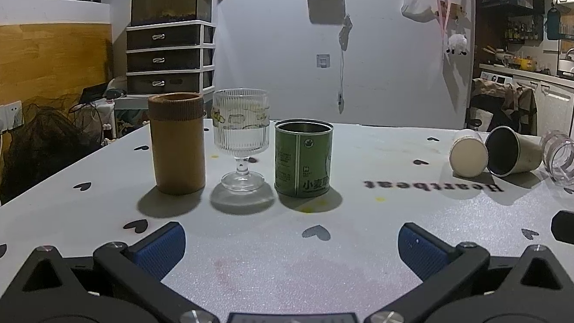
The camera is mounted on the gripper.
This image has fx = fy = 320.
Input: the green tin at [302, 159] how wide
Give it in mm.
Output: approx. 69 millimetres
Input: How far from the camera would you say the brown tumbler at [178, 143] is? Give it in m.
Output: approx. 0.374 metres
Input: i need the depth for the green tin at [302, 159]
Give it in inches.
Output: approx. 15.1 inches
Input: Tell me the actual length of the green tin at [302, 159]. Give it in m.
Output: approx. 0.107 metres
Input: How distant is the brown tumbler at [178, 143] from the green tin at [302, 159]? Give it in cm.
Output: approx. 15.1 centimetres
